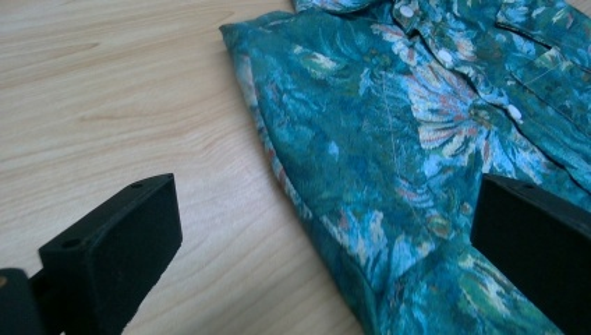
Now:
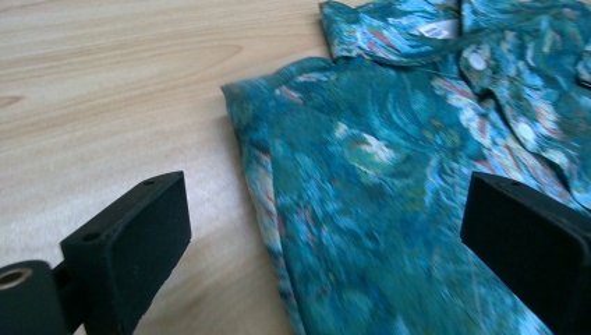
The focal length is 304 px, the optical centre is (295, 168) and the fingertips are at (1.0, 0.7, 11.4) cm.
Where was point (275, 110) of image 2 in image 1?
[252, 34]
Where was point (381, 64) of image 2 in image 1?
[329, 13]
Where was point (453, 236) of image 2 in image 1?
[379, 113]
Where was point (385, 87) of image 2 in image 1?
[332, 27]
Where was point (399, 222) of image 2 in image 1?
[338, 101]
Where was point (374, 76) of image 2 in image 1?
[322, 18]
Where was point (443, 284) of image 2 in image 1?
[369, 135]
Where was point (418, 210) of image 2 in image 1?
[353, 96]
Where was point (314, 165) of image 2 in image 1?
[278, 62]
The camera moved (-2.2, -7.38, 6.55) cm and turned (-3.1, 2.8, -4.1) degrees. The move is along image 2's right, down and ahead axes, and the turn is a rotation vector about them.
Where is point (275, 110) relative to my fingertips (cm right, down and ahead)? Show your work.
Match in image 1: (252, 34)
Lens distortion: small
With the camera's turn undone = (252, 34) rotated by (3.1, -2.8, 4.1) degrees = (246, 9)
Parallax in y = 9 - 110 = -101 px
Pixels from centre = 9 - 168 = -159 px
Depth = (focal length * move down - pixels from centre * move ahead) / parallax = (304 * (-7.38) - (-159) * 6.55) / (-101) = (-2243.52 - (-1041.45)) / (-101) = -1202.07 / (-101) = 11.9 cm
Right of the camera = (x - centre x) * depth / focal length = (275 - 295) * 11.9 / 304 = -0.8 cm
Down from the camera = (y - centre y) * depth / focal length = (110 - 168) * 11.9 / 304 = -2.3 cm
From the fingertips = (right, down, depth) - fingertips = (-0.8, -2.3, 11.9) - (1.0, 0.7, 11.4) = (-1.8, -3.0, 0.5) cm
Would closing now pinch that exact spot? no
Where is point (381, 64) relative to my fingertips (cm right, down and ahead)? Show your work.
Match in image 1: (329, 13)
Lens distortion: small
With the camera's turn undone = (329, 13) rotated by (3.1, -2.8, 4.1) degrees = (327, -5)
Parallax in y = -5 - 64 = -69 px
Pixels from centre = -5 - 168 = -173 px
Depth = (focal length * move down - pixels from centre * move ahead) / parallax = (304 * (-7.38) - (-173) * 6.55) / (-69) = (-2243.52 - (-1133.15)) / (-69) = -1110.37 / (-69) = 16.1 cm
Right of the camera = (x - centre x) * depth / focal length = (381 - 295) * 16.1 / 304 = 4.6 cm
Down from the camera = (y - centre y) * depth / focal length = (64 - 168) * 16.1 / 304 = -5.5 cm
From the fingertips = (right, down, depth) - fingertips = (4.6, -5.5, 16.1) - (1.0, 0.7, 11.4) = (3.6, -6.2, 4.7) cm
Would closing now pinch that exact spot? no
